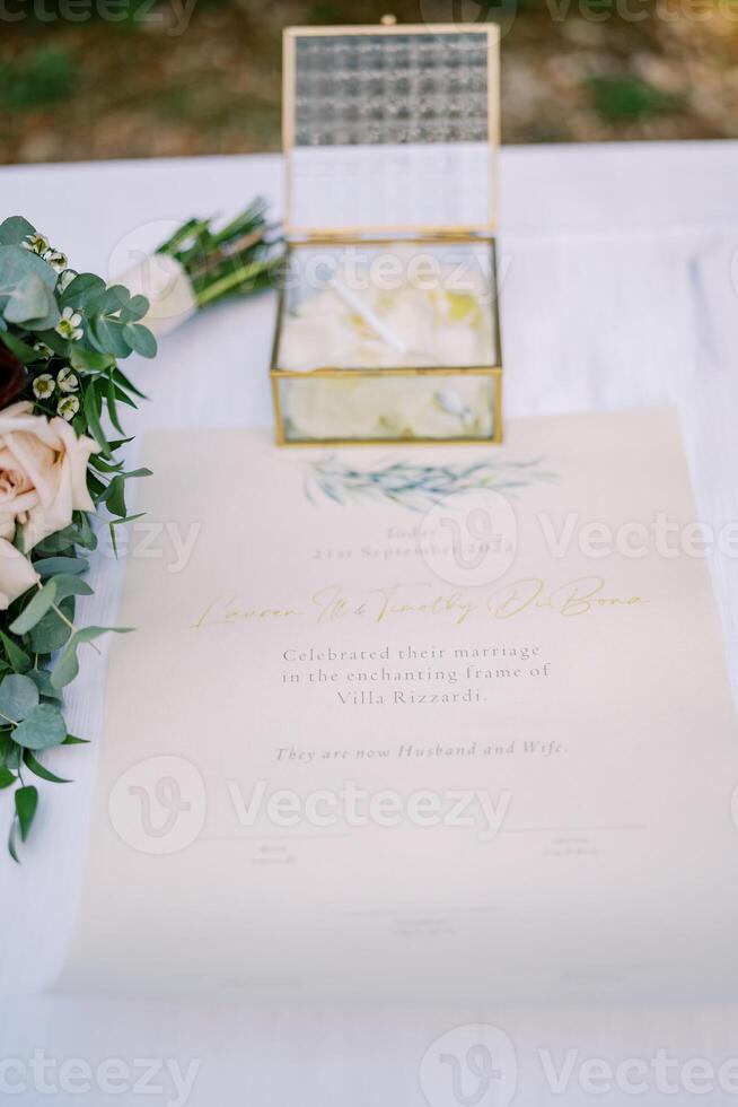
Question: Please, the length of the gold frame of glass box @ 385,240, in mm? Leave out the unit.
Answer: 219

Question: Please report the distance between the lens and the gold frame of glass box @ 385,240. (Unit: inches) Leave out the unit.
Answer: 33.6

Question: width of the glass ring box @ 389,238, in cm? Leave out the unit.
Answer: 10.9

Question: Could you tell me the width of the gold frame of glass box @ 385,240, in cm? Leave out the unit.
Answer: 10.9

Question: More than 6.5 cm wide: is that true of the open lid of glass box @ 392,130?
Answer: Yes.

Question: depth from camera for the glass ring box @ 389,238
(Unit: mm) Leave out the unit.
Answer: 855

